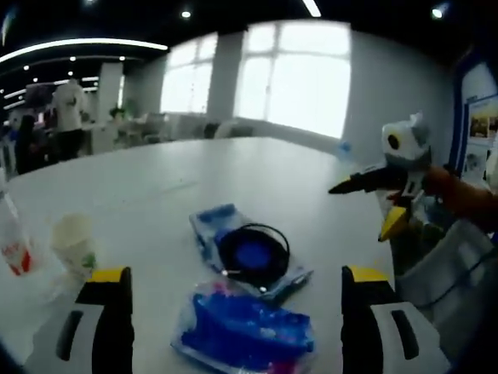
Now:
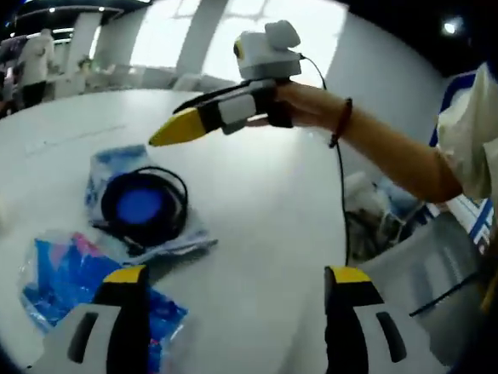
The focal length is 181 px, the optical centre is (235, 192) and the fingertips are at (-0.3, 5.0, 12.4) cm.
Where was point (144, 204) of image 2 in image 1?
[257, 253]
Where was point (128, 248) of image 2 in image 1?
[258, 287]
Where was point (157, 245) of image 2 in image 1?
[276, 281]
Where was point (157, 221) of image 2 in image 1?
[272, 264]
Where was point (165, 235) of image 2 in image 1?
[278, 273]
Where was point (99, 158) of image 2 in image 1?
[200, 219]
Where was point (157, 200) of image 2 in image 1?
[266, 249]
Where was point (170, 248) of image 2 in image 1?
[289, 281]
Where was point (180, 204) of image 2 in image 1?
[282, 249]
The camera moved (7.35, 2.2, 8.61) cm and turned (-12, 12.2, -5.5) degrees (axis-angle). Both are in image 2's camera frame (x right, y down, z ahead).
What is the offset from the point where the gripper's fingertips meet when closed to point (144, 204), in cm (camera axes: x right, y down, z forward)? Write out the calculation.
In image 1: (257, 253)
Lens distortion: too large to triangulate
Depth ≈ 18.8 cm
Right of the camera ≈ -10.3 cm
Down from the camera ≈ 1.4 cm
From the fingertips = (right, down, depth) − fingertips = (-10.3, 1.4, 18.8) − (-0.3, 5.0, 12.4) = (-10.0, -3.6, 6.4) cm
Between the fingers? no
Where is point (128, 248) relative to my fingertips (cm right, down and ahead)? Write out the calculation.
In image 1: (258, 287)
Lens distortion: too large to triangulate
Depth ≈ 14.2 cm
Right of the camera ≈ -9.9 cm
Down from the camera ≈ 5.2 cm
From the fingertips = (right, down, depth) − fingertips = (-9.9, 5.2, 14.2) − (-0.3, 5.0, 12.4) = (-9.6, 0.2, 1.8) cm
Between the fingers? no
